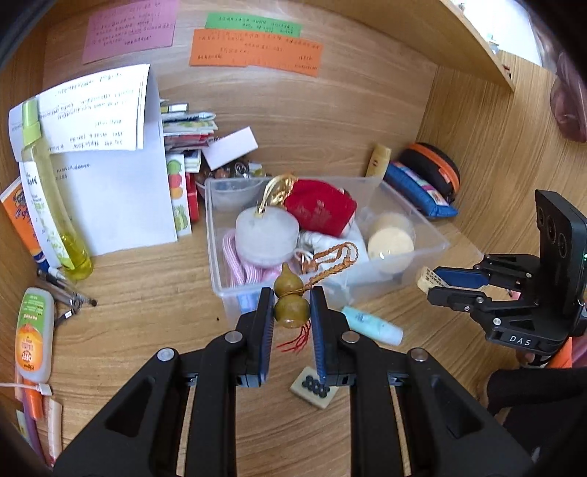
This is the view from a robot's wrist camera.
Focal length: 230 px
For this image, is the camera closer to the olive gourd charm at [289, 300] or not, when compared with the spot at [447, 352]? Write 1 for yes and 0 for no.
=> 1
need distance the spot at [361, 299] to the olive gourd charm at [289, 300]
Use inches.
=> around 6.0 in
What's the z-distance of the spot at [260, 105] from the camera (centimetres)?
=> around 31.5 cm
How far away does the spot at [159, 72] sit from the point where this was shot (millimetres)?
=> around 211 mm
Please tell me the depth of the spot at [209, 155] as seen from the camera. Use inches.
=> around 10.5 in
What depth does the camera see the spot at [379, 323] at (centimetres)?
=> around 20.5 cm
